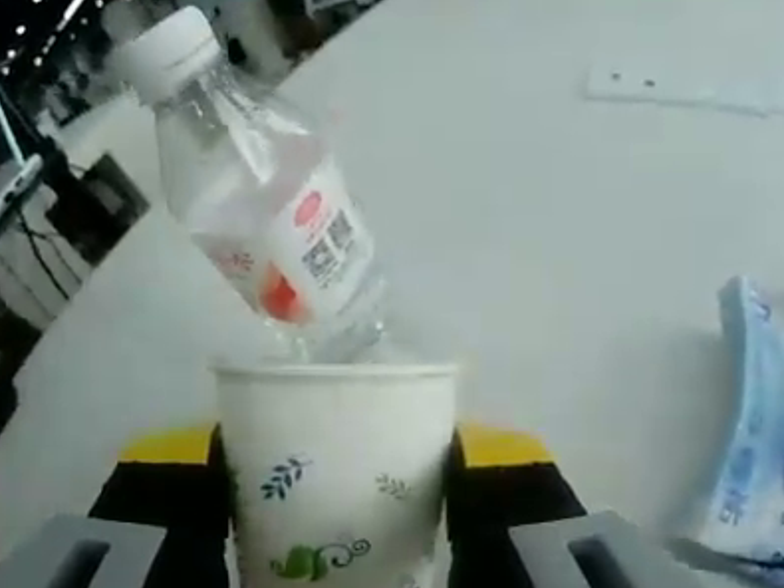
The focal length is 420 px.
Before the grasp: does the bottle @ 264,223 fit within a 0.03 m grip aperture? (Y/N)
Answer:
N
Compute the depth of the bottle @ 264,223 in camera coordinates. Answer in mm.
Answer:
Approximately 132 mm
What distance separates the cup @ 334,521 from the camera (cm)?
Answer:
Approximately 7.7 cm
